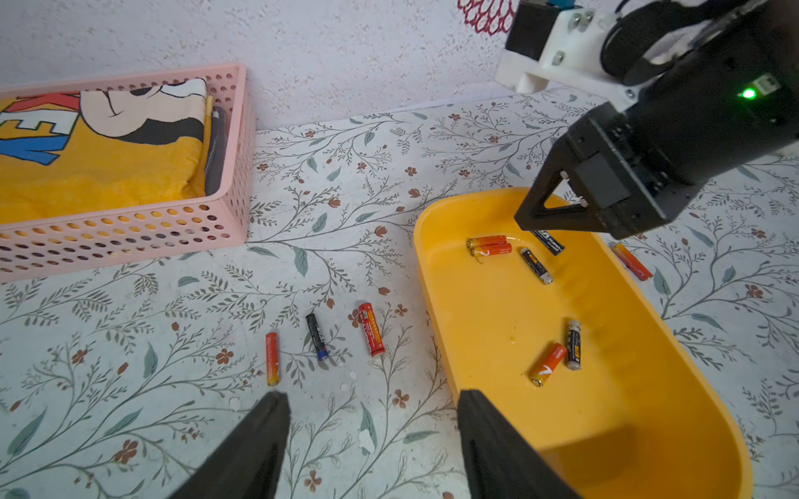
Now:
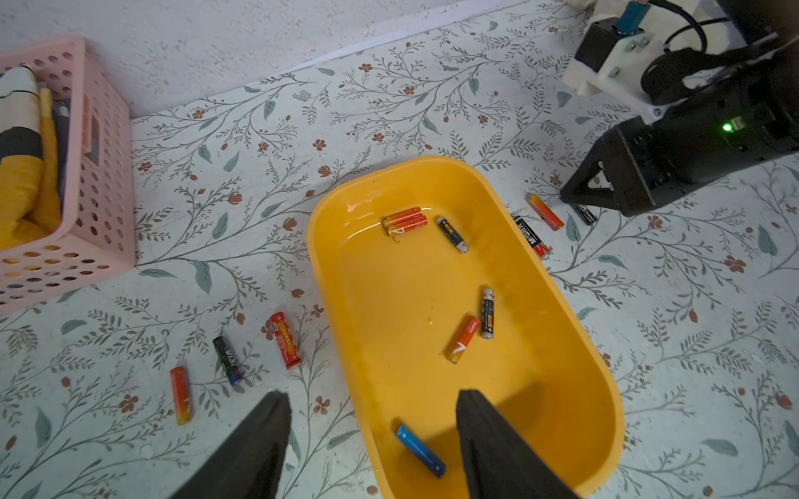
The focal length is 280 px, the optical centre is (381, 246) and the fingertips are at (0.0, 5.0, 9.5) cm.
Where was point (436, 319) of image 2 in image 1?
[519, 340]
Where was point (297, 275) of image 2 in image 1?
[384, 275]
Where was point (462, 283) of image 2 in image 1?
[546, 312]
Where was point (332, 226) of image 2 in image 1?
[429, 234]
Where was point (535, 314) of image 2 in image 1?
[631, 350]
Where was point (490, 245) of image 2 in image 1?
[577, 279]
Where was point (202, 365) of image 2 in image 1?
[293, 337]
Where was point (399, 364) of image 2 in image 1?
[481, 375]
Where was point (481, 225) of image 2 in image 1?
[568, 259]
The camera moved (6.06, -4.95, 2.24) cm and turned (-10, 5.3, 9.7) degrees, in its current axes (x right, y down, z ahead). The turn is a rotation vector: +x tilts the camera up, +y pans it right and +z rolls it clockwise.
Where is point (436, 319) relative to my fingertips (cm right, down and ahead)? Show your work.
In image 1: (519, 340)
Lens distortion: small
Without the rotation = (519, 340) rotated by (10, -5.3, -9.7) degrees = (493, 265)
Shift in x = 493 - 436 = 57 px
Pixels from centre = 493 - 381 = 112 px
Depth = (focal length · move right - pixels from centre · move ahead) / shift = (280 · 6.06 - 112 · 2.24) / 57 = (1696.8 - 250.88) / 57 = 1445.92 / 57 = 25.4 cm
Right of the camera ≈ 5.1 cm
Down from the camera ≈ 6.2 cm
Offset = (right, down, depth) - fingertips = (5.1, 6.2, 25.4) - (0.0, 5.0, 9.5) = (5.1, 1.2, 15.9) cm
Between the fingers? no
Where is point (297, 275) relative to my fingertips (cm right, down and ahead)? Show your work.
In image 1: (384, 275)
Lens distortion: small
Without the rotation = (384, 275) rotated by (10, -5.3, -9.7) degrees = (359, 227)
Shift in x = 359 - 297 = 62 px
Pixels from centre = 359 - 381 = -22 px
Depth = (focal length · move right - pixels from centre · move ahead) / shift = (280 · 6.06 - (-22) · 2.24) / 62 = (1696.8 - (-49.28)) / 62 = 1746.08 / 62 = 28.2 cm
Right of the camera ≈ -8.4 cm
Down from the camera ≈ 2.7 cm
Offset = (right, down, depth) - fingertips = (-8.4, 2.7, 28.2) - (0.0, 5.0, 9.5) = (-8.4, -2.3, 18.7) cm
Between the fingers? no
